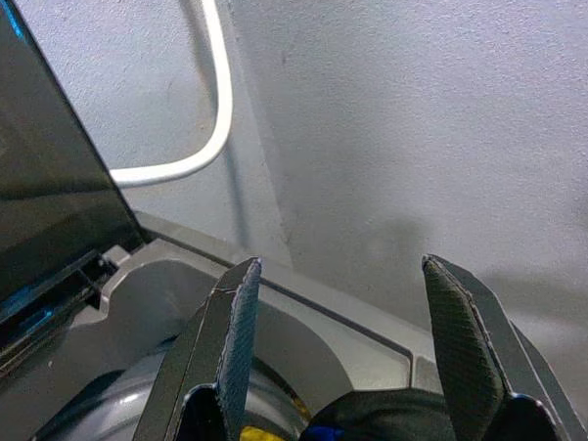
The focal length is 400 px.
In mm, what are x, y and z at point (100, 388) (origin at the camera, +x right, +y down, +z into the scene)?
(-193, 168, 390)

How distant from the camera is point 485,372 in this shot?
0.07 meters

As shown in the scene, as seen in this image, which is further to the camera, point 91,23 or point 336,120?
point 336,120

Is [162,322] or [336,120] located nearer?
[162,322]

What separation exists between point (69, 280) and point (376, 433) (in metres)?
0.26

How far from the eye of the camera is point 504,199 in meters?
0.52

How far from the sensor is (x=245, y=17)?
1.975 feet

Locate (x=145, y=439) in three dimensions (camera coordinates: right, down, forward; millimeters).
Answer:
(-23, 34, 62)

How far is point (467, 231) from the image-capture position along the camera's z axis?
56.8 centimetres

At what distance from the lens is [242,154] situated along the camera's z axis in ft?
2.23

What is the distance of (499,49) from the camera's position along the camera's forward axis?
0.44 m

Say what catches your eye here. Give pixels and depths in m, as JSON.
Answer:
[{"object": "white hose", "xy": [224, 105], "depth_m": 0.476}]

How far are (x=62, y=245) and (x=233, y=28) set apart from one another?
0.44 metres

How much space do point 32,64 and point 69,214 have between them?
11.3 centimetres

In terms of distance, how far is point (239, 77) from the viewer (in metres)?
0.65

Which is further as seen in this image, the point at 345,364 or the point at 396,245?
the point at 396,245

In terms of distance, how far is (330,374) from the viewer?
262 millimetres

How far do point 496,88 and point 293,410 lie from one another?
16.48 inches
